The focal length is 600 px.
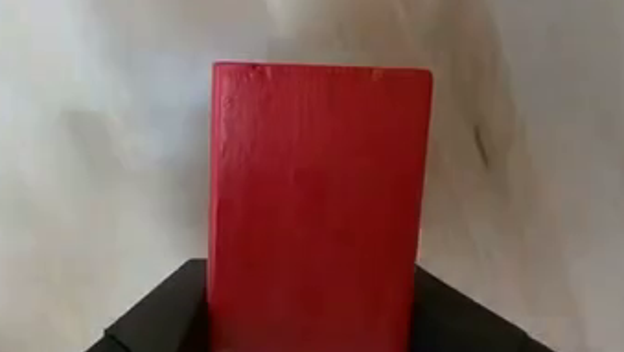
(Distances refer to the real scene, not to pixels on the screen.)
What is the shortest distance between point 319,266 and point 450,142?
0.09 meters

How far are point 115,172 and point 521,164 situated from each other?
11.0 centimetres

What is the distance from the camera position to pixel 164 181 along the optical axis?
0.536 ft

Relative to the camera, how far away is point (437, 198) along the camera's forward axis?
0.538ft

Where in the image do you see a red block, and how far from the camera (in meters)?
(315,288), 0.083 meters

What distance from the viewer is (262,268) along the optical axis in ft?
0.27

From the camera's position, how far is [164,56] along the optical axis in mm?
157

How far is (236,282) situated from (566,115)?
4.40 inches

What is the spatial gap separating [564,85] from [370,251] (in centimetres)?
9.9

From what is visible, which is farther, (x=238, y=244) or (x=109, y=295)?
(x=109, y=295)

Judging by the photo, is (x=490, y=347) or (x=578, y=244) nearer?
(x=490, y=347)

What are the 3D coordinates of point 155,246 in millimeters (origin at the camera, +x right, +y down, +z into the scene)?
(-45, 20, 167)

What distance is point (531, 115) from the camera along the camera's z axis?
0.525 feet

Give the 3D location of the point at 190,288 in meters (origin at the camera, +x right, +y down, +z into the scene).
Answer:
(-0.018, 0.017, 0.088)

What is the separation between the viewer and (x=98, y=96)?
0.523 ft

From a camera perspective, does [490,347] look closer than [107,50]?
Yes

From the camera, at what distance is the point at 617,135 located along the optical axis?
161mm

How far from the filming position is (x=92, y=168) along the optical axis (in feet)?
0.54
